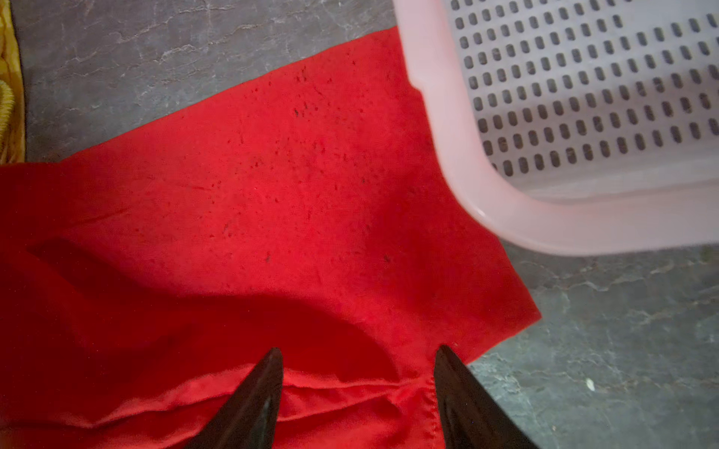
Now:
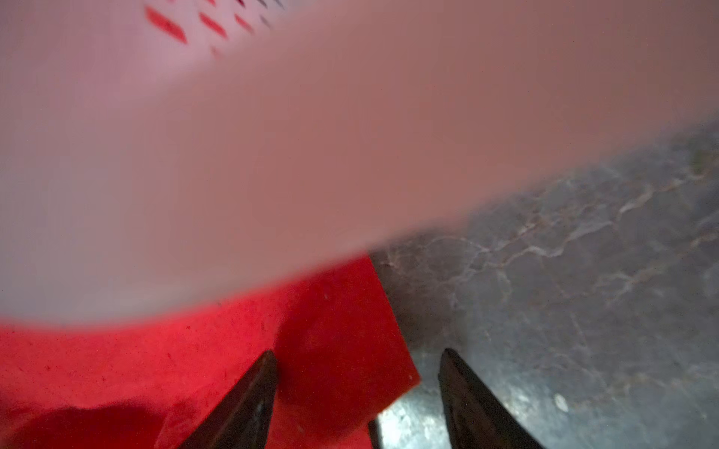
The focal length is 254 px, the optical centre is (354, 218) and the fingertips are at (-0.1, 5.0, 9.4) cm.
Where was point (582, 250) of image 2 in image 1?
[621, 291]
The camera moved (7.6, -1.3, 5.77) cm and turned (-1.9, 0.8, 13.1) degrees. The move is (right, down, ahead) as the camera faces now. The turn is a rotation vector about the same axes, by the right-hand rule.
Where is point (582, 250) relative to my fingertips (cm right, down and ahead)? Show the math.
Same point in image 1: (621, 291)
Lens distortion: small
Corrected for the turn = (621, 291) rotated by (1.9, -0.8, -13.1) degrees = (621, 221)
Parallax in x = 621 - 582 = 39 px
Pixels from centre = 621 - 354 = 267 px
Depth = (focal length * move right - pixels from centre * move ahead) / parallax = (254 * 7.6 - 267 * 5.77) / 39 = (1930.4 - 1540.59) / 39 = 389.81 / 39 = 10.0 cm
Right of the camera = (x - centre x) * depth / focal length = (582 - 354) * 10.0 / 254 = 9.0 cm
Down from the camera = (y - centre y) * depth / focal length = (250 - 218) * 10.0 / 254 = 1.3 cm
Offset = (right, down, depth) - fingertips = (9.0, 1.3, 10.0) - (-0.1, 5.0, 9.4) = (9.1, -3.7, 0.6) cm
Between the fingers? no
